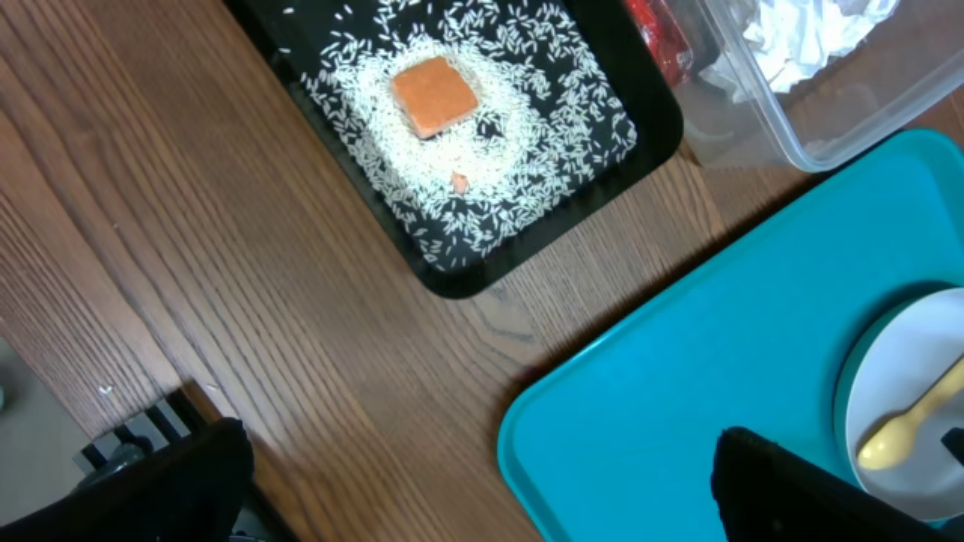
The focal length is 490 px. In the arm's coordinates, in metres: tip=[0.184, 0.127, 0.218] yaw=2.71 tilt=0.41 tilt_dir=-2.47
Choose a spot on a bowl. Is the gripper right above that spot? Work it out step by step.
Bowl: pixel (909, 347)
Spot straight below the gripper: (416, 292)
Offset right in the picture ≈ 0.385 m
Offset up in the picture ≈ -0.049 m
Picture right, in the arm's axes = (cos(yaw), sin(yaw)) = (cos(2.71), sin(2.71)) = (-0.908, 0.418)
Picture up, in the arm's axes = (-sin(yaw), cos(yaw)) = (-0.418, -0.908)
Move = offset right * picture right + offset up * picture up = 0.385 * (-0.908, 0.418) + (-0.049) * (-0.418, -0.908) = (-0.329, 0.205) m
Target = tip + move = (0.184, 0.127) + (-0.329, 0.205) = (-0.145, 0.332) m
Length of the move = sqrt((-0.329)^2 + 0.205^2) = 0.388 m
Lined up (within 0.02 m)? 0.388 >= 0.02, so no
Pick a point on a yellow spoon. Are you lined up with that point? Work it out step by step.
Yellow spoon: pixel (884, 452)
Spot straight below the gripper: (416, 292)
Offset right in the picture ≈ 0.365 m
Offset up in the picture ≈ -0.133 m
Picture right, in the arm's axes = (cos(yaw), sin(yaw)) = (cos(2.71), sin(2.71)) = (-0.908, 0.418)
Picture up, in the arm's axes = (-sin(yaw), cos(yaw)) = (-0.418, -0.908)
Move = offset right * picture right + offset up * picture up = 0.365 * (-0.908, 0.418) + (-0.133) * (-0.418, -0.908) = (-0.276, 0.273) m
Target = tip + move = (0.184, 0.127) + (-0.276, 0.273) = (-0.092, 0.400) m
Length of the move = sqrt((-0.276)^2 + 0.273^2) = 0.388 m
Lined up (within 0.02 m)? 0.388 >= 0.02, so no
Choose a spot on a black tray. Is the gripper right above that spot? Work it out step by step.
Black tray: pixel (279, 30)
Spot straight below the gripper: (416, 292)
Offset right in the picture ≈ -0.079 m
Offset up in the picture ≈ 0.156 m
Picture right, in the arm's axes = (cos(yaw), sin(yaw)) = (cos(2.71), sin(2.71)) = (-0.908, 0.418)
Picture up, in the arm's axes = (-sin(yaw), cos(yaw)) = (-0.418, -0.908)
Move = offset right * picture right + offset up * picture up = -0.079 * (-0.908, 0.418) + 0.156 * (-0.418, -0.908) = (0.007, -0.175) m
Target = tip + move = (0.184, 0.127) + (0.007, -0.175) = (0.191, -0.048) m
Length of the move = sqrt(0.007^2 + (-0.175)^2) = 0.175 m
Lined up (within 0.02 m)? 0.175 >= 0.02, so no
